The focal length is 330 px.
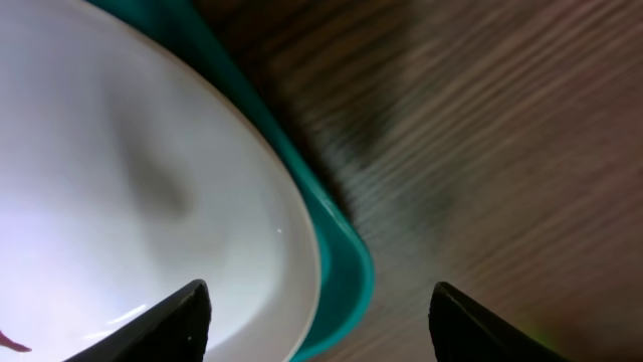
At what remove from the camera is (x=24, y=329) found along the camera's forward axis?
131 millimetres

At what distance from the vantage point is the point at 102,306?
0.435ft

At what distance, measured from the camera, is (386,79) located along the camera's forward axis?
0.343 ft

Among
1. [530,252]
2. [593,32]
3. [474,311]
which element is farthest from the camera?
[530,252]

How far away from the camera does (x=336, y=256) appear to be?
0.422 ft

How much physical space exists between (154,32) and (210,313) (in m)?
0.08

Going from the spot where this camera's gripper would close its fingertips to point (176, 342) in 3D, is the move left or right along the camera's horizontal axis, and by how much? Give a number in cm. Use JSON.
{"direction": "left", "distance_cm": 3.3}

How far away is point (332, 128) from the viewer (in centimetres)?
11.0

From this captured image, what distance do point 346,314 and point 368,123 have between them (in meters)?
0.08

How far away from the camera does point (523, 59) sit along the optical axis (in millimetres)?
107

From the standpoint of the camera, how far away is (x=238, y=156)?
106 millimetres

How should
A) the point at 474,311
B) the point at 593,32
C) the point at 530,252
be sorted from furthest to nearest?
1. the point at 530,252
2. the point at 593,32
3. the point at 474,311

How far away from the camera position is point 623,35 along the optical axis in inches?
4.22

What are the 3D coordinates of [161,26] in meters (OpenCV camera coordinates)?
(-0.040, -0.039, 0.083)

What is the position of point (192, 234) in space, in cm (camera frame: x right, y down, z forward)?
(-4.7, 2.0, 12.1)

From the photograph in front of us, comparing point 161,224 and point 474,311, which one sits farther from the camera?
point 161,224

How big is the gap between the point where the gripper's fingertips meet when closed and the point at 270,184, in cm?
4.0

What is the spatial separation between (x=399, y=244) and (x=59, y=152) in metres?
0.13

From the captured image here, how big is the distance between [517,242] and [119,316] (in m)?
0.18

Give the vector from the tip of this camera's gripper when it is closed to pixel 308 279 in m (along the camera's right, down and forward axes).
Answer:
(-0.003, 0.003, 0.030)

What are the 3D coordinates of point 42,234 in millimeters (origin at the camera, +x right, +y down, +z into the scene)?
(-96, 19, 113)

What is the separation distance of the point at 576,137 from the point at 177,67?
0.473 feet

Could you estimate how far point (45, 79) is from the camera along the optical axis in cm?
8.8

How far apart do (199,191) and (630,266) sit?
219 mm

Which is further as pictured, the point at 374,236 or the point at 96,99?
the point at 374,236

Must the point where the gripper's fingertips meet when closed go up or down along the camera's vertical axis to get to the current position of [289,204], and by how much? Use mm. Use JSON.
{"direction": "up", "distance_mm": 26}

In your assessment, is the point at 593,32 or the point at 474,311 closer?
the point at 474,311
